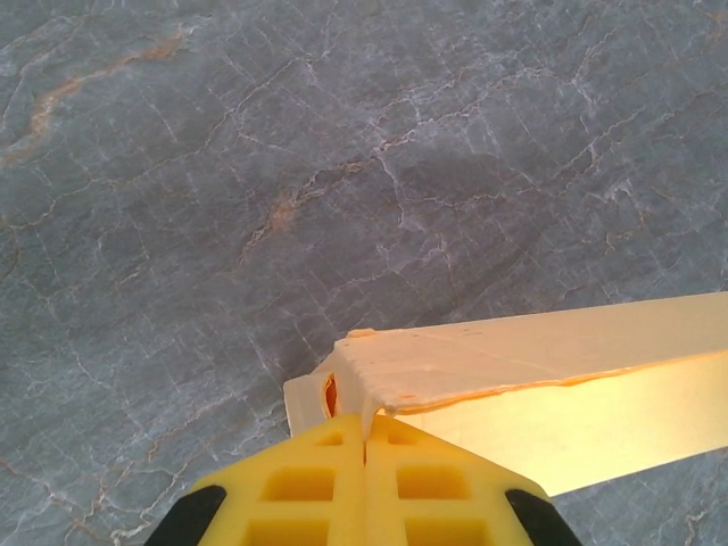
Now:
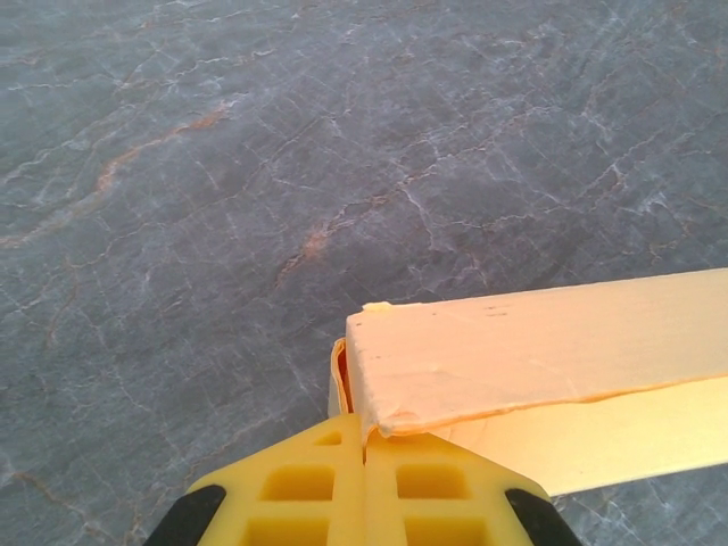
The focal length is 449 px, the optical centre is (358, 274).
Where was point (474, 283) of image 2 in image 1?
[439, 266]
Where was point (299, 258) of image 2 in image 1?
[265, 230]
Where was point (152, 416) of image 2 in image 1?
[113, 393]
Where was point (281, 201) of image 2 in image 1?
[247, 162]
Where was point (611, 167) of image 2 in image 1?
[588, 147]
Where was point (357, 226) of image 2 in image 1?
[328, 197]
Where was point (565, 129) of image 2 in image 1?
[552, 98]
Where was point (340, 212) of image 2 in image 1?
[311, 179]
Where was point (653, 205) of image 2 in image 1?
[618, 192]
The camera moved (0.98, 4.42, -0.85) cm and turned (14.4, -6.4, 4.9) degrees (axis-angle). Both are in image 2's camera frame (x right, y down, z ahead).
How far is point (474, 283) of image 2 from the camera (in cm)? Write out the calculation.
Same point in image 1: (439, 266)
Lens distortion: small
Without the rotation = (439, 266) rotated by (-14.4, 6.4, -4.9) degrees = (499, 373)
Parallax in y = 373 - 283 = 90 px
Pixels from centre = 373 - 274 = 99 px
Depth = (focal length * move down - pixels from centre * move ahead) / parallax = (449 * 4.42 - 99 * (-0.85)) / 90 = (1984.58 - (-84.15)) / 90 = 2068.73 / 90 = 23.0 cm
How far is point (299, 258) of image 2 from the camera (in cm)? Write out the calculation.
Same point in image 1: (265, 230)
Lens distortion: small
Without the rotation = (265, 230) rotated by (-14.4, 6.4, -4.9) degrees = (317, 349)
Parallax in y = 349 - 258 = 91 px
Pixels from centre = 349 - 274 = 75 px
Depth = (focal length * move down - pixels from centre * move ahead) / parallax = (449 * 4.42 - 75 * (-0.85)) / 91 = (1984.58 - (-63.75)) / 91 = 2048.33 / 91 = 22.5 cm
